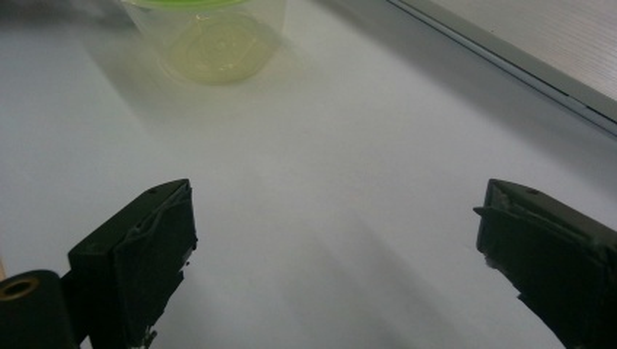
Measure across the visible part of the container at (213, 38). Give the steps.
Actual size ≈ 9.2 cm
Opposite edges: (147, 42), (280, 42)
Size in the image = 280 − 147 = 133 px
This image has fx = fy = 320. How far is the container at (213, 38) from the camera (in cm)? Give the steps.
Depth = focal length × actual size ÷ size in the image = 320 × 9.2 ÷ 133 = 22.1 cm
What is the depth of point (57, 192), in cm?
15.5
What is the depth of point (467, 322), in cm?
12.2
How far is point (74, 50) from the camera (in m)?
0.21
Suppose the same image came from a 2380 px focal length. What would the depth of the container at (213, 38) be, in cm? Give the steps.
Depth = focal length × actual size ÷ size in the image = 2380 × 9.2 ÷ 133 = 164.6 cm
